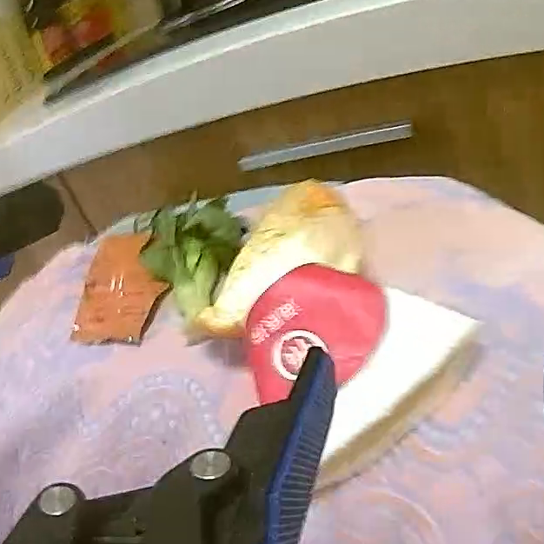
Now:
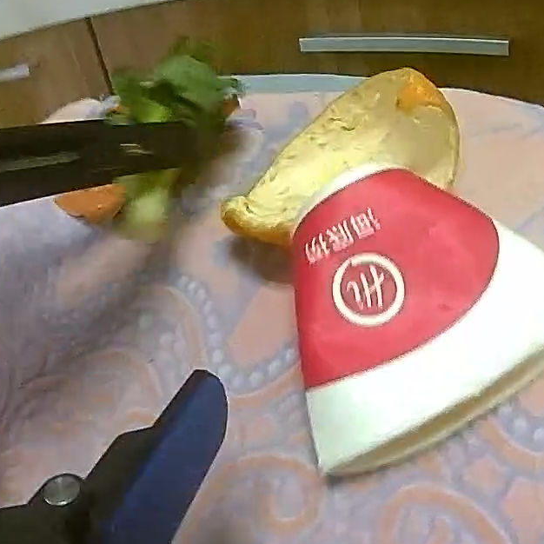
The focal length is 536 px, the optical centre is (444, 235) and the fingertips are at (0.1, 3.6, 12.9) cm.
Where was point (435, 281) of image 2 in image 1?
[346, 340]
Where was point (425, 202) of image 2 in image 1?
[331, 283]
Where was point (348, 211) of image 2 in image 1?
[277, 302]
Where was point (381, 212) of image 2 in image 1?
[300, 298]
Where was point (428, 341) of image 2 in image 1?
[347, 384]
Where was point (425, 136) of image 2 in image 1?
[332, 230]
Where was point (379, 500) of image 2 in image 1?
[336, 507]
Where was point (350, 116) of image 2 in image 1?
[278, 226]
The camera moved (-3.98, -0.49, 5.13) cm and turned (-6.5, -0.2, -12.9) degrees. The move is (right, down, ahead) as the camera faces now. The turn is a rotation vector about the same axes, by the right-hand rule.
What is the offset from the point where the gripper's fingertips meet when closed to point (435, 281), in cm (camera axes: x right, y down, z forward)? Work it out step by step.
In image 1: (346, 340)
Lens distortion: small
With the camera's turn undone = (346, 340) rotated by (6.5, 0.2, 12.9) degrees = (335, 255)
Disparity in x = 335 − 435 = -100 px
Pixels from centre = 335 − 444 = -109 px
Depth = (focal length × move right − pixels from centre × move ahead) / disparity = (536 × (-3.98) − (-109) × 5.13) / (-100) = (-2133.28 − (-559.17)) / (-100) = -1574.11 / (-100) = 15.7 cm
Right of the camera = (x − centre x) × depth / focal length = (435 − 444) × 15.7 / 536 = -0.3 cm
Down from the camera = (y − centre y) × depth / focal length = (281 − 235) × 15.7 / 536 = 1.3 cm
Offset = (right, down, depth) − fingertips = (-0.3, 1.3, 15.7) − (0.1, 3.6, 12.9) = (-0.4, -2.3, 2.8) cm
Is that point where the fingertips would close? no
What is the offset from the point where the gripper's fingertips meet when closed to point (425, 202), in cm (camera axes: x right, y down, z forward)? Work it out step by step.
In image 1: (331, 283)
Lens distortion: small
With the camera's turn undone = (331, 283) rotated by (6.5, 0.2, 12.9) degrees = (332, 196)
Disparity in x = 332 − 425 = -93 px
Pixels from centre = 332 − 444 = -112 px
Depth = (focal length × move right − pixels from centre × move ahead) / disparity = (536 × (-3.98) − (-112) × 5.13) / (-93) = (-2133.28 − (-574.56)) / (-93) = -1558.72 / (-93) = 16.8 cm
Right of the camera = (x − centre x) × depth / focal length = (425 − 444) × 16.8 / 536 = -0.6 cm
Down from the camera = (y − centre y) × depth / focal length = (202 − 235) × 16.8 / 536 = -1.0 cm
Offset = (right, down, depth) − fingertips = (-0.6, -1.0, 16.8) − (0.1, 3.6, 12.9) = (-0.7, -4.6, 3.9) cm
Is that point where the fingertips would close? no
